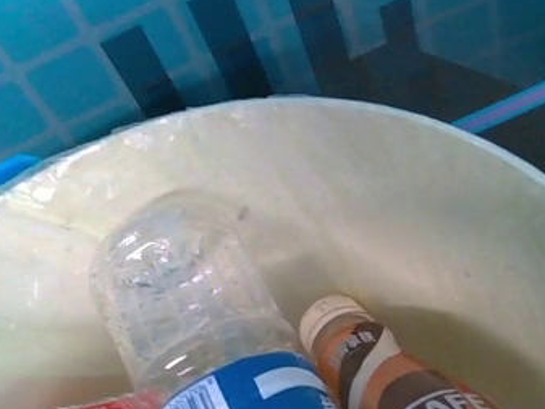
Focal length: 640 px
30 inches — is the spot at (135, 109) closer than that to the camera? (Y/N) Y.
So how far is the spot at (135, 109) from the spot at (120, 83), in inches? 0.6
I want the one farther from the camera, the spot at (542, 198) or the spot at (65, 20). spot at (65, 20)
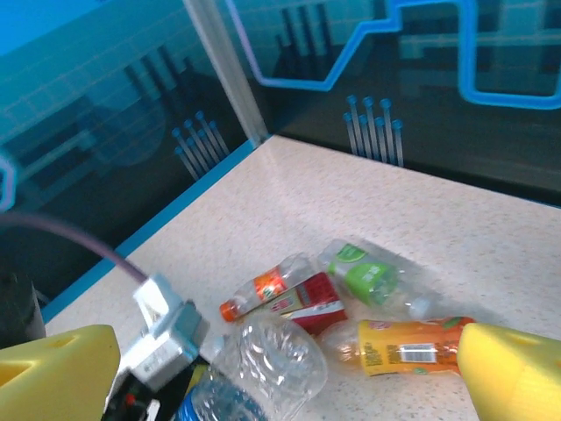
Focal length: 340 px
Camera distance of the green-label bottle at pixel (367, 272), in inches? 17.5
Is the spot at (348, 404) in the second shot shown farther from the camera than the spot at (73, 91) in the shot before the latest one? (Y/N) Y.
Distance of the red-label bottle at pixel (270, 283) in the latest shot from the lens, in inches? 19.2
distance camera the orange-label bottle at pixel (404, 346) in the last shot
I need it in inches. 14.3
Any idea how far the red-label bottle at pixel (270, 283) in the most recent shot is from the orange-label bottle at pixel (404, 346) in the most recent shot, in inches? 7.7
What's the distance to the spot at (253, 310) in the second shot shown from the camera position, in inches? 18.3
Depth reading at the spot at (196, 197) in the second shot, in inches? 32.4
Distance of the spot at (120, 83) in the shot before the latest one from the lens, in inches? 12.0
